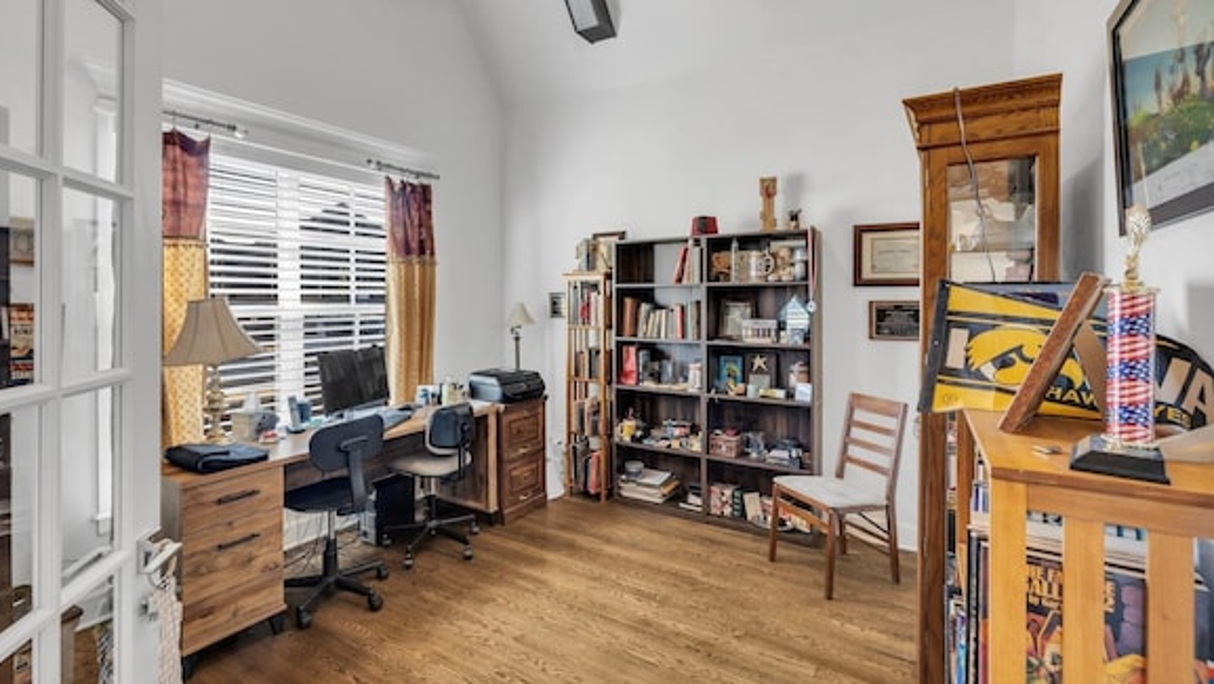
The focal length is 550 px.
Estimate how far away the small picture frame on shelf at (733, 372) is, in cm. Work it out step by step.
Edges: (731, 354), (731, 395)
Physical span ≈ 26.1 cm
Span in the image = 395 − 354 = 41 px
Distance from the camera = focal length × physical span / span in the image = 550 × 26.1 / 41 = 350.1 cm
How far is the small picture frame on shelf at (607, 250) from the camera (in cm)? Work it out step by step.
Edges: (609, 231), (609, 272)
Physical span ≈ 29.5 cm
Span in the image = 272 − 231 = 41 px
Distance from the camera = focal length × physical span / span in the image = 550 × 29.5 / 41 = 395.7 cm
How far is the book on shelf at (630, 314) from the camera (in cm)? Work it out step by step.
Edges: (631, 296), (628, 337)
Physical span ≈ 28.5 cm
Span in the image = √((631 − 628)² + (337 − 296)²) = 41 px
Distance from the camera = focal length × physical span / span in the image = 550 × 28.5 / 41 = 382.3 cm
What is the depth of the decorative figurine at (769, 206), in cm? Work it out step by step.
Edges: (768, 175), (768, 231)
Physical span ≈ 33.8 cm
Span in the image = 231 − 175 = 56 px
Distance from the camera = focal length × physical span / span in the image = 550 × 33.8 / 56 = 332.0 cm
